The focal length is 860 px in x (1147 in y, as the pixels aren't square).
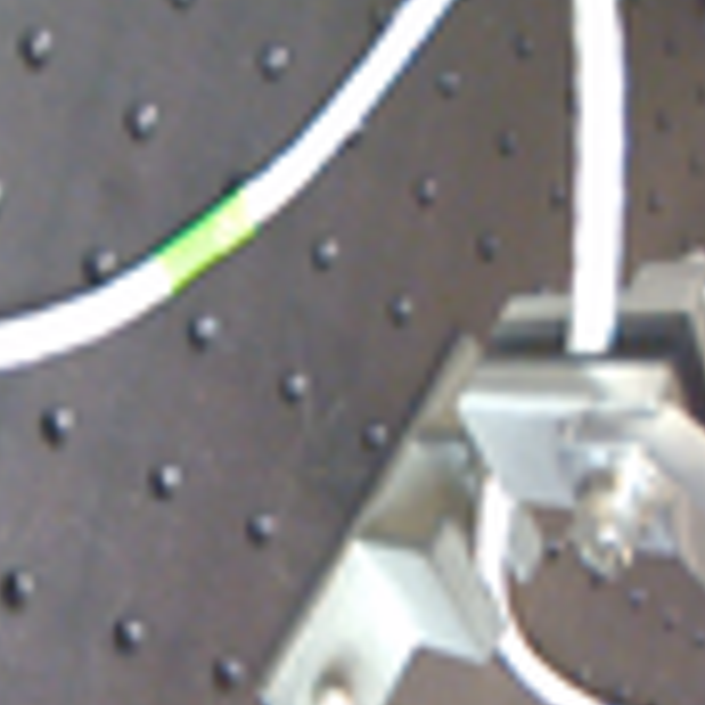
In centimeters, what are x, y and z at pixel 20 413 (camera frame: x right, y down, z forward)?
(-6.1, 0.8, 14.9)

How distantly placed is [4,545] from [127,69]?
73 mm

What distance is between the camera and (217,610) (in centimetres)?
17.4

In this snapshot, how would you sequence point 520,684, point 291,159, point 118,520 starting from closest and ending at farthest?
point 118,520
point 291,159
point 520,684

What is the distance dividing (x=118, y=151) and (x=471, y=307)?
9.9 centimetres

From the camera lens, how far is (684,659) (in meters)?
0.291

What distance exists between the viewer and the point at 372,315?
202 millimetres

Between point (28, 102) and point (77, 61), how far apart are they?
1.2 cm

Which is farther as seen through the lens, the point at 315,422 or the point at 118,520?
the point at 315,422

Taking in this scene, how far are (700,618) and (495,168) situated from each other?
16.0 cm

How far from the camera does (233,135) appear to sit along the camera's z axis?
0.180 m

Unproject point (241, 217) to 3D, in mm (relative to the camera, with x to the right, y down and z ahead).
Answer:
(-23, -21, 174)

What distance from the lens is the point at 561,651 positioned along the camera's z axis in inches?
9.64

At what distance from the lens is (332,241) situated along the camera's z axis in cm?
19.5

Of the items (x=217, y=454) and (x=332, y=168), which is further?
(x=332, y=168)

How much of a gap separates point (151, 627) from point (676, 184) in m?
0.219

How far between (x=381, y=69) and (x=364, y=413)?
0.195ft

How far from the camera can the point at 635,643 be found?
0.270m

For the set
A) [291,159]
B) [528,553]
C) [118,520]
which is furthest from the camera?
[528,553]

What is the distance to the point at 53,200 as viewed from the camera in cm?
15.5

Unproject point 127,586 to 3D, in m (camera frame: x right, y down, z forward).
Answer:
(-0.044, 0.034, 0.162)

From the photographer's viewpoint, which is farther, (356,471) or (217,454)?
(356,471)

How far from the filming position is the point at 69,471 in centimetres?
15.5
